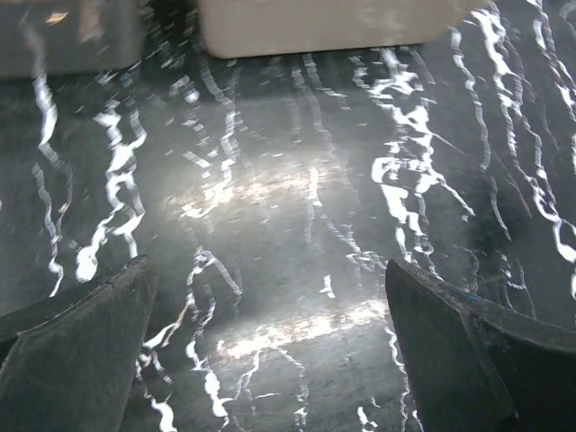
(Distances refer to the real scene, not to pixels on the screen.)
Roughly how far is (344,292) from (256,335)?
0.225 ft

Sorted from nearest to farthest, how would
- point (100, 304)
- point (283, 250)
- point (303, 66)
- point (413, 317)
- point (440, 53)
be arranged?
1. point (100, 304)
2. point (413, 317)
3. point (283, 250)
4. point (303, 66)
5. point (440, 53)

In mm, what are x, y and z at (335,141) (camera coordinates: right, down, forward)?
(35, -55, 292)

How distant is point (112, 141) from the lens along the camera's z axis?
0.821ft

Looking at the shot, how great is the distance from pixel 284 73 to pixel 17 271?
22.1 centimetres

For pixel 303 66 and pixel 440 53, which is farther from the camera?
pixel 440 53

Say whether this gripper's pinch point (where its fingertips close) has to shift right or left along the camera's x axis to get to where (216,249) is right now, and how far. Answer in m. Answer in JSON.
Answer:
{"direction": "left", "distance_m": 0.041}

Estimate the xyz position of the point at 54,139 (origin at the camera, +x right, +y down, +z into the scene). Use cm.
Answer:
(-14.9, -4.9, 24.1)

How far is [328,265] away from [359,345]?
2.38 inches

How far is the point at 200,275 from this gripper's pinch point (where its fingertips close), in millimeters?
119

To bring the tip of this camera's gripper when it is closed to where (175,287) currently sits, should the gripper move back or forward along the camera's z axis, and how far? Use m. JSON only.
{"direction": "forward", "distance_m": 0.101}

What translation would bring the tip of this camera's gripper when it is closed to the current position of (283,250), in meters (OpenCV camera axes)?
(0.004, 0.005, 0.122)

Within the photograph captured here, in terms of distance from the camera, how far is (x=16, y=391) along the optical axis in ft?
0.222

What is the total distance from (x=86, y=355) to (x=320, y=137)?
0.229m

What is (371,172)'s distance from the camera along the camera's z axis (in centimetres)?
29.6

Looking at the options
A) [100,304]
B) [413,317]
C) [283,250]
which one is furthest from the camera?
[283,250]

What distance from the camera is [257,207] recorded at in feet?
0.887

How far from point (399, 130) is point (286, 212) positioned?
11.3cm

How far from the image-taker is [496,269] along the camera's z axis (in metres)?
0.314

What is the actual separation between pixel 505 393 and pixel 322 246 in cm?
20.6

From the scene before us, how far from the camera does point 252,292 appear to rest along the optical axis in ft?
0.861

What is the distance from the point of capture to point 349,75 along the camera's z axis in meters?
0.301

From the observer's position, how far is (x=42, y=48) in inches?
9.67

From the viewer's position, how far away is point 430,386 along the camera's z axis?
0.356 ft

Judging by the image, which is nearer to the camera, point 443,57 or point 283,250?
point 283,250

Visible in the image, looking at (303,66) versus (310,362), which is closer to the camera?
(310,362)

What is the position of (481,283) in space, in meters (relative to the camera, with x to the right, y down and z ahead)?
(0.153, 0.054, 0.309)
